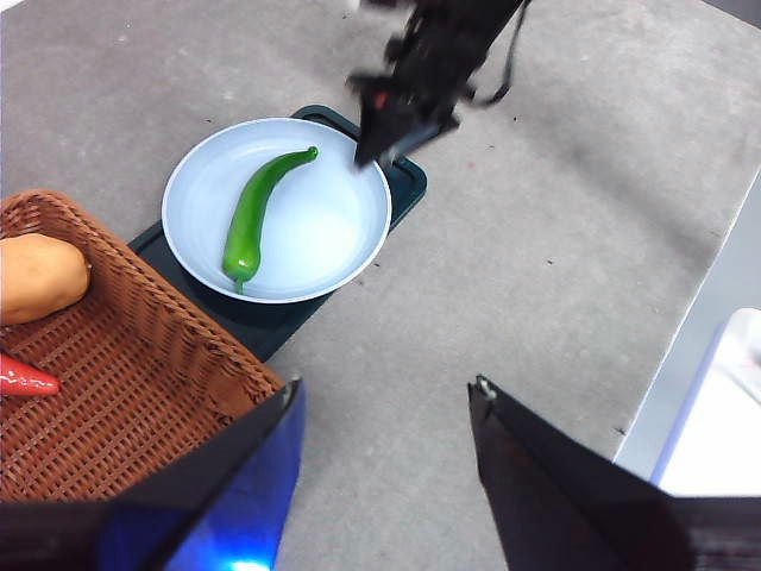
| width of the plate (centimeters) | 20.2 |
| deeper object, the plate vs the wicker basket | plate |
